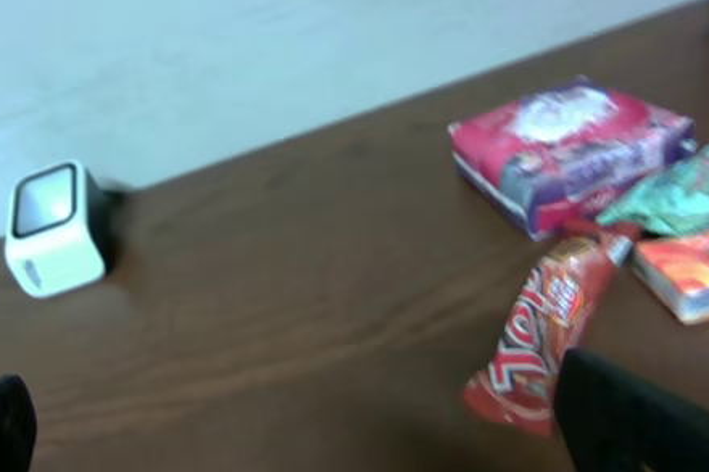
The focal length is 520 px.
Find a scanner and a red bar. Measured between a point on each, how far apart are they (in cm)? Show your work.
Scanner: pixel (57, 229), depth ≈ 49.2 cm
Red bar: pixel (547, 332), depth ≈ 31.3 cm
Offset in the image plane ≈ 37.5 cm
Depth offset = 49.2 - 31.3 = 17.9 cm
Straight-line distance = sqrt(offset in the image plane^2 + depth offset^2) = sqrt(37.5^2 + 17.9^2) = 41.6 cm
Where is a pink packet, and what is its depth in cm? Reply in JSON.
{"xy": [569, 149], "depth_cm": 37.6}
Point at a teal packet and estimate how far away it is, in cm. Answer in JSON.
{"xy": [701, 187], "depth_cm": 32.5}
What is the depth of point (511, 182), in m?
0.386
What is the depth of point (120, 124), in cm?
59.4
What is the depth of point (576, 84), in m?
0.433
